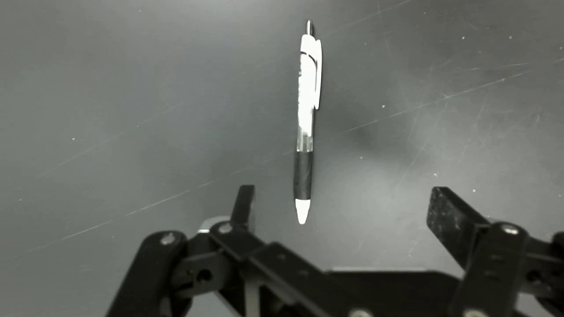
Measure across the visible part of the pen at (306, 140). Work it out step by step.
Real size ≈ 14.0 cm
Edges: (302, 224), (312, 25)
Apparent size = √((312 - 302)² + (224 - 25)²) = 199 px
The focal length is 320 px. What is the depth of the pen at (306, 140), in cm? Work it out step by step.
Depth = focal length · real size / apparent size = 320 · 14.0 / 199 = 22.5 cm
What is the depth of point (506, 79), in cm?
21.4
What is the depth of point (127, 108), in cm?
23.8
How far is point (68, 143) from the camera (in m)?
0.25
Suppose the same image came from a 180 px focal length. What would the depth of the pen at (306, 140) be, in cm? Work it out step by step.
Depth = focal length · real size / apparent size = 180 · 14.0 / 199 = 12.7 cm
